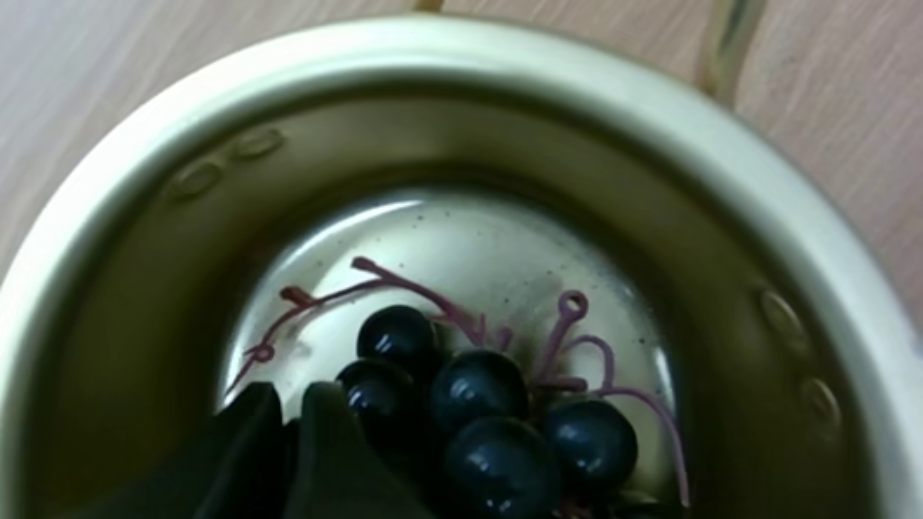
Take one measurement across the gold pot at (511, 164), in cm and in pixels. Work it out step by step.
True span ≈ 12.7 cm
Opposite edges: (85, 159), (864, 248)
Apparent span = √((864 - 85)² + (248 - 159)²) = 784 px
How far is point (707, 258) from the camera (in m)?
0.12
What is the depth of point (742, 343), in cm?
12.6
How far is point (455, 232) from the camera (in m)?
0.17
